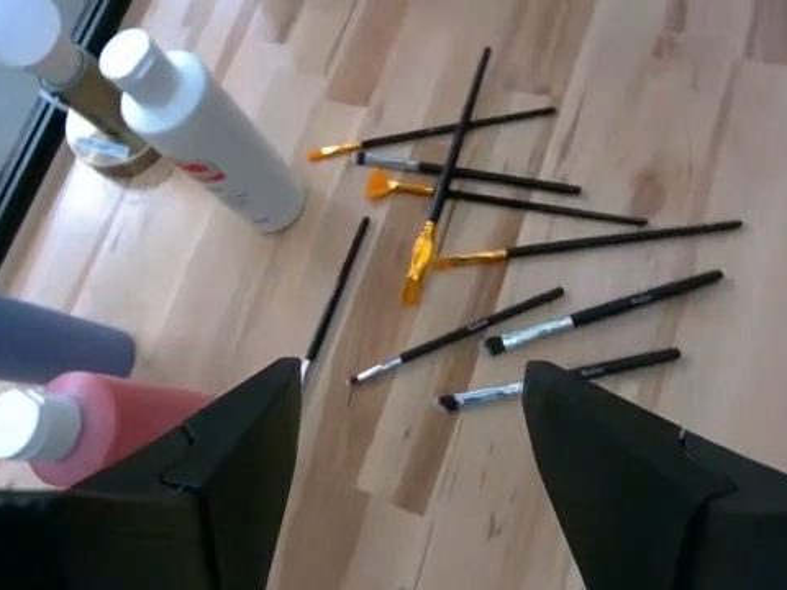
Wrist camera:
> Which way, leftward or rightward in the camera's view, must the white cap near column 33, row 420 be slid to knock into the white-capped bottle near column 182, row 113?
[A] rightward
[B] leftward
A
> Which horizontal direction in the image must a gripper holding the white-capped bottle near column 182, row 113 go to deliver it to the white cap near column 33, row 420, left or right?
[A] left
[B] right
A
